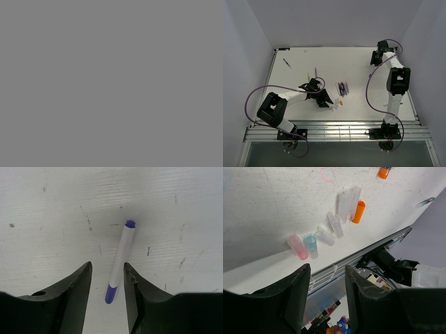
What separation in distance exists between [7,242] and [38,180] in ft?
0.342

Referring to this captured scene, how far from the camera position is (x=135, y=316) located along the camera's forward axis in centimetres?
7.8

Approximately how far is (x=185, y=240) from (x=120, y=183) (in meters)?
0.102

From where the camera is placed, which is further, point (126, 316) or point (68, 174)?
point (126, 316)

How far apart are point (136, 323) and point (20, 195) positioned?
20.6 centimetres

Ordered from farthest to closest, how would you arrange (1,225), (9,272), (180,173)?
(9,272) > (1,225) > (180,173)

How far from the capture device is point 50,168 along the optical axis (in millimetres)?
179

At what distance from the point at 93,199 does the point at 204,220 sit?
0.130 metres

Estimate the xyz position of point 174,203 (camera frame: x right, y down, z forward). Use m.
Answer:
(0.070, -0.053, 0.171)

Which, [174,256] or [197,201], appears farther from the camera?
[174,256]

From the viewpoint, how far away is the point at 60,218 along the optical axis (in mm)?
199

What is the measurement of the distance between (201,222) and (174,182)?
55 millimetres

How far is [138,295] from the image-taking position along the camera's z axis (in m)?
0.077

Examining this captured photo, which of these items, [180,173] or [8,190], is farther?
[8,190]

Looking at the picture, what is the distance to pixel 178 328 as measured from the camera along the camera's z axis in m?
0.037

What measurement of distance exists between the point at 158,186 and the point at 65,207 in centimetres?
11.4

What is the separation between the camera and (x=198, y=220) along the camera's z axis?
173mm

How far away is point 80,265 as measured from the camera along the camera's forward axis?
0.220m

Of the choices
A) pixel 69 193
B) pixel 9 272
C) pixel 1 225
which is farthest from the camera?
pixel 9 272

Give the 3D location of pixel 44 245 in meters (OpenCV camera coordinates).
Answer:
(-0.093, -0.007, 0.217)

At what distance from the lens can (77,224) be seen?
19.8cm

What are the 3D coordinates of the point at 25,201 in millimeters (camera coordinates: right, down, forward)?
(-111, -63, 198)

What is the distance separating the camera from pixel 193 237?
18.1 centimetres
